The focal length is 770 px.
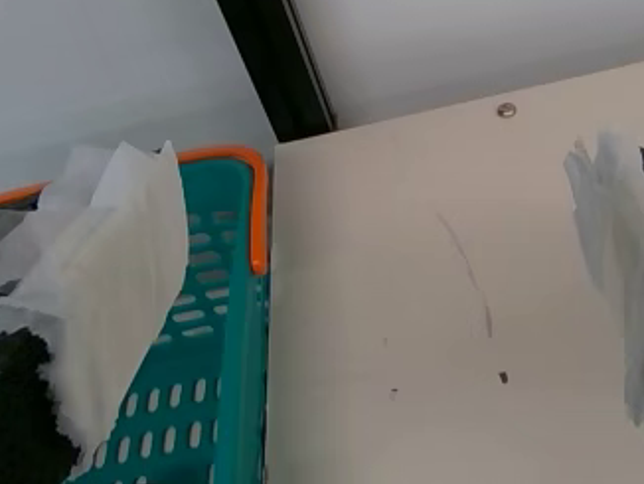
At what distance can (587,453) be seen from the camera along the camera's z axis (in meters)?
0.37

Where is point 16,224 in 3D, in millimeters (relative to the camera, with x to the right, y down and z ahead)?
(-42, -3, 113)

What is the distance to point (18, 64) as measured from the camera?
1.939ft

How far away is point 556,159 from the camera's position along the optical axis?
0.49 metres

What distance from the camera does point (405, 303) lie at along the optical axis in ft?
1.50

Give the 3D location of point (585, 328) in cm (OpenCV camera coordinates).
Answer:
(14.4, 4.8, 41.3)

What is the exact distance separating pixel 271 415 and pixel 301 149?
20.8 centimetres

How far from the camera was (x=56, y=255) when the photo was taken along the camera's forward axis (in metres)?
0.10

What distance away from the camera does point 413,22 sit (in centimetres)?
55.7

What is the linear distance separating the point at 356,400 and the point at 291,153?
210mm

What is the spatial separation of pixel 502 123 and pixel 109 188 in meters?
0.45

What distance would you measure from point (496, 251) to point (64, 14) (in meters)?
0.34

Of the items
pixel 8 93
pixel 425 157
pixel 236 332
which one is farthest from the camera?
pixel 8 93

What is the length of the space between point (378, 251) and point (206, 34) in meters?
0.21

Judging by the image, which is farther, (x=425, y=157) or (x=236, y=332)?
(x=425, y=157)

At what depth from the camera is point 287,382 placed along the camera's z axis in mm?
450

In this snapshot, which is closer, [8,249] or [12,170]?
[8,249]

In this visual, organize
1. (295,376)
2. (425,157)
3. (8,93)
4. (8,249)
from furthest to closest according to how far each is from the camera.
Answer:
(8,93), (425,157), (295,376), (8,249)

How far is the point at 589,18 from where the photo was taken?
0.55 metres

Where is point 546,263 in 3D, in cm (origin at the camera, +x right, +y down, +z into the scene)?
(13.3, 1.3, 44.6)

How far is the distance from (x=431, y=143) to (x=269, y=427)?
0.724ft

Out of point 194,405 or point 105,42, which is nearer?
point 194,405

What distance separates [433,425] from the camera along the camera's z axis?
1.333 feet
